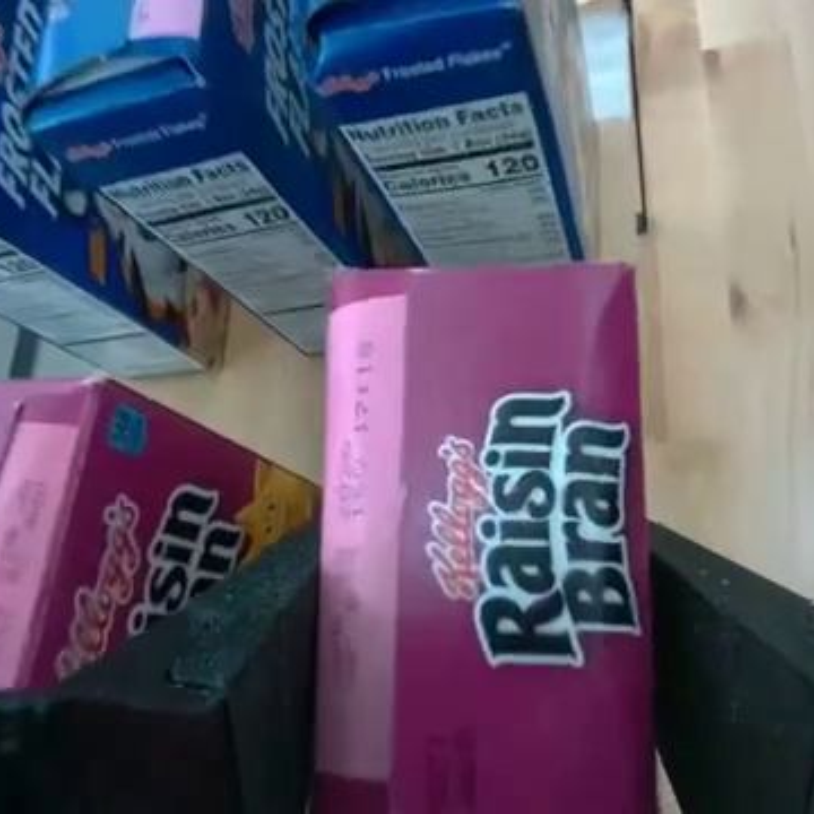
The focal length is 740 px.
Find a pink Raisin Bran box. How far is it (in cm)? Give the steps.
Location: (482, 699)
Edges: (324, 539), (645, 539)
Size in the image = 645 − 324 = 321 px
Real size ≈ 3.6 cm
Depth = focal length × real size ÷ size in the image = 740 × 3.6 ÷ 321 = 8.3 cm
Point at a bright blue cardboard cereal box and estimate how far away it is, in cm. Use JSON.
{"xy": [446, 78], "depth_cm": 12.5}
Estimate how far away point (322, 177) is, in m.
0.173
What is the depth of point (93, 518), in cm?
11.2
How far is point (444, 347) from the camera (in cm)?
8.8
